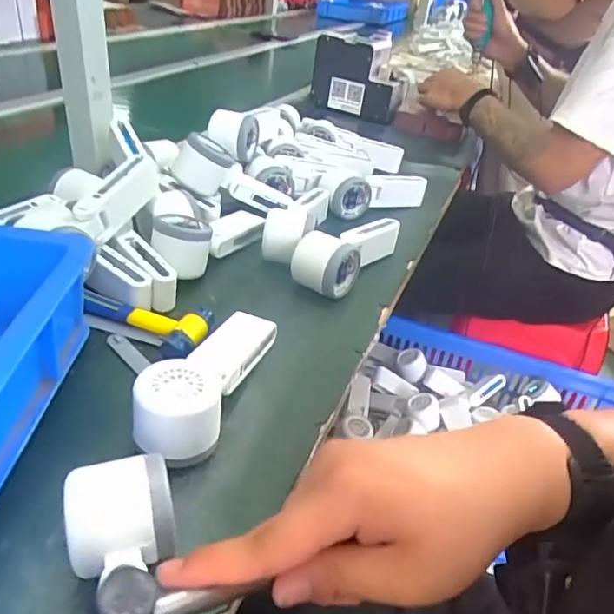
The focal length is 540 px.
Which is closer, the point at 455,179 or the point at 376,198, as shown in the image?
the point at 376,198

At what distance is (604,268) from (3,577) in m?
1.051

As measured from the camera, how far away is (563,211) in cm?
105.4

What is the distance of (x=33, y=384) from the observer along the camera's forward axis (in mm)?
376

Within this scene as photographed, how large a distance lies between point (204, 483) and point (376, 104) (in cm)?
96.9

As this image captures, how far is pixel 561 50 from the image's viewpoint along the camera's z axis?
1487mm

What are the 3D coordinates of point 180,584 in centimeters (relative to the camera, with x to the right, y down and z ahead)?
(-5.5, 12.0, 23.4)

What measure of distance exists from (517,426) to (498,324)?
2.835 ft

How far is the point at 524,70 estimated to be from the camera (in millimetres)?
1092

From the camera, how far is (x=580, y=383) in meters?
1.050

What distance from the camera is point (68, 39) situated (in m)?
0.606

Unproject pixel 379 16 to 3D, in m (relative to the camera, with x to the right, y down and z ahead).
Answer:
(0.317, -1.274, 2.382)

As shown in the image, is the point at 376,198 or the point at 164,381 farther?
the point at 376,198

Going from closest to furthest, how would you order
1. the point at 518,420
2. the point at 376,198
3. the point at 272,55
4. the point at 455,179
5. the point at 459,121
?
the point at 518,420
the point at 376,198
the point at 455,179
the point at 459,121
the point at 272,55

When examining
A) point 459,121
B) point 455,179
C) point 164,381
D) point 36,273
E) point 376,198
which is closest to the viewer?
point 164,381

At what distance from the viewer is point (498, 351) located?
3.535 feet

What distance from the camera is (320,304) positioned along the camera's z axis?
0.558 m

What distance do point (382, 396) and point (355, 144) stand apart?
17.69 inches

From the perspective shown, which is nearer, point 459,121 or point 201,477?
point 201,477

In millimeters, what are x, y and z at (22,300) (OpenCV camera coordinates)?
(-227, -5, 431)

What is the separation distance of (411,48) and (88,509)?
1.923 metres

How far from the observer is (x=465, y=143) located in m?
1.096

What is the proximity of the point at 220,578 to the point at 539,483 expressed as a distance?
157mm
